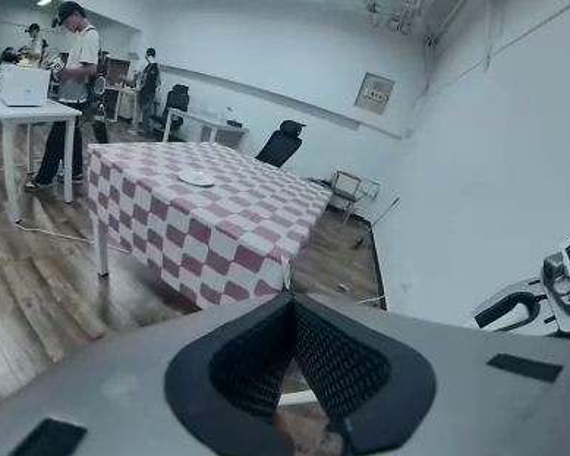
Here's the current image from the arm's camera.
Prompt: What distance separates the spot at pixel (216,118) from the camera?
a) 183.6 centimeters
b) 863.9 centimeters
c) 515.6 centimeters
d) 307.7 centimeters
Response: d

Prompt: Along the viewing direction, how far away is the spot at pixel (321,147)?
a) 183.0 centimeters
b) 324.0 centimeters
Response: b

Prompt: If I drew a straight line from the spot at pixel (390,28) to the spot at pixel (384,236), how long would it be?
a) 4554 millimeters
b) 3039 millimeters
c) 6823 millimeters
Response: b

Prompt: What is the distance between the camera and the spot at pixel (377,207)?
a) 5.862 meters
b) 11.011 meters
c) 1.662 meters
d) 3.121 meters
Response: d

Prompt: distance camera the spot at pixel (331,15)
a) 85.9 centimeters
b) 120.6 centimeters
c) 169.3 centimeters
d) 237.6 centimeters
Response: d

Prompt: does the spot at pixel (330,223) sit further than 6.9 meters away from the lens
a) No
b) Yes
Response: a

